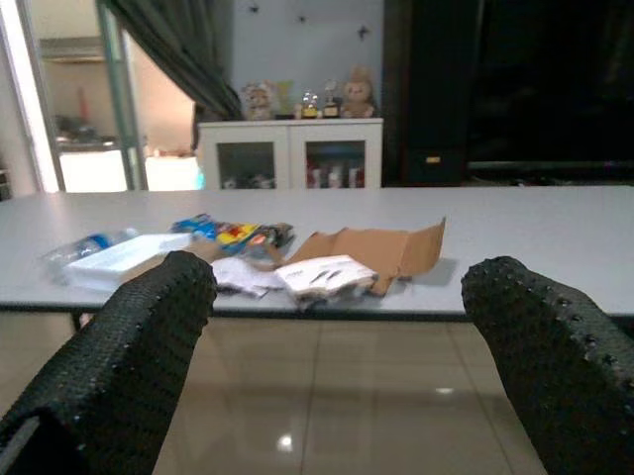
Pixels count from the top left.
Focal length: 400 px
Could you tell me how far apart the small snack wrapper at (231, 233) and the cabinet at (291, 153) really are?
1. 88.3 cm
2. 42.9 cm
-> 1. 88.3 cm
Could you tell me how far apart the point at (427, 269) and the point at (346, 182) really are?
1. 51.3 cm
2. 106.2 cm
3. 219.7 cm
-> 2. 106.2 cm
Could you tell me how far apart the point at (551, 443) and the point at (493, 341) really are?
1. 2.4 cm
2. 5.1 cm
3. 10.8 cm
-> 1. 2.4 cm
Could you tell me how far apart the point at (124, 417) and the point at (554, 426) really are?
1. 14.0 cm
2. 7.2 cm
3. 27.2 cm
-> 2. 7.2 cm
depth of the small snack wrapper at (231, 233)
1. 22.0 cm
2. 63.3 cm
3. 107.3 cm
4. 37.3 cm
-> 2. 63.3 cm
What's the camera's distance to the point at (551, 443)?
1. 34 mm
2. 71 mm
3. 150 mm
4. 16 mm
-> 2. 71 mm
